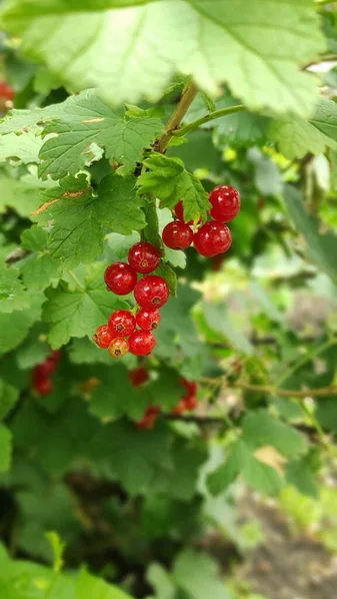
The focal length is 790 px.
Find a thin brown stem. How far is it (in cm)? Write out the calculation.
Position in the image: (177, 117)
Endpoints: (158, 151), (194, 85)
Apparent size = √((194 − 158)² + (151 − 85)²) = 75 px
Real size ≈ 2.0 cm
Depth = focal length × real size ÷ apparent size = 790 × 2.0 ÷ 75 = 21.1 cm
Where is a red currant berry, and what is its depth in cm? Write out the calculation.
Position in the image: (212, 239)
Endpoints: (195, 247), (229, 231)
Apparent size = √((229 − 195)² + (247 − 231)²) = 38 px
Real size ≈ 1.0 cm
Depth = focal length × real size ÷ apparent size = 790 × 1.0 ÷ 38 = 20.8 cm
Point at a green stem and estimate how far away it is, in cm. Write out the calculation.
Position in the image: (209, 118)
Endpoints: (172, 134), (243, 105)
Apparent size = √((243 − 172)² + (134 − 105)²) = 77 px
Real size ≈ 2.0 cm
Depth = focal length × real size ÷ apparent size = 790 × 2.0 ÷ 77 = 20.5 cm
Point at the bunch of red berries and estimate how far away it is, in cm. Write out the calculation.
Position in the image: (144, 299)
Endpoints: (121, 356), (146, 242)
Apparent size = √((146 − 121)² + (356 − 242)²) = 117 px
Real size ≈ 3.2 cm
Depth = focal length × real size ÷ apparent size = 790 × 3.2 ÷ 117 = 21.6 cm
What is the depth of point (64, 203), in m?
0.215
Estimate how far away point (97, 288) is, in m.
0.253
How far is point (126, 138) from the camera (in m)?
0.204
